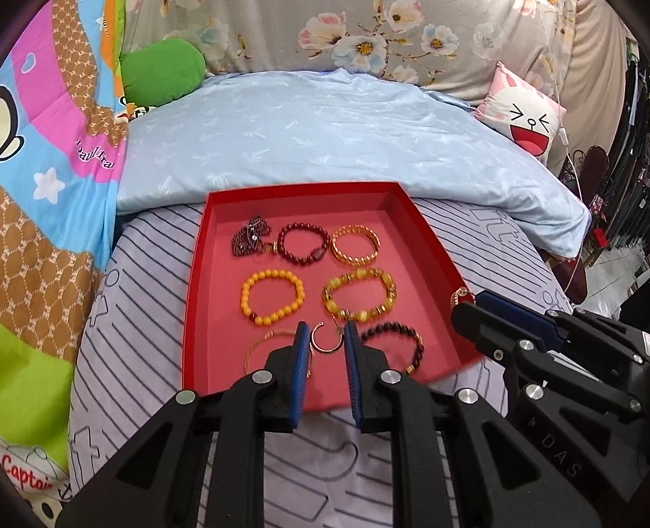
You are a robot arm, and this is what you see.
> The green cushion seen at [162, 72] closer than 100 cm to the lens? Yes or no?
yes
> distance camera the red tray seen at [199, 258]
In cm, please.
21.9
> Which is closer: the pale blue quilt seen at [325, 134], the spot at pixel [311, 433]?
spot at pixel [311, 433]
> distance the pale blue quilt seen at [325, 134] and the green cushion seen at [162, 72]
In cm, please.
66.2
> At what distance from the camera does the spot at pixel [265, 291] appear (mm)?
248
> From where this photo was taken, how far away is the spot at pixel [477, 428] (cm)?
4.9
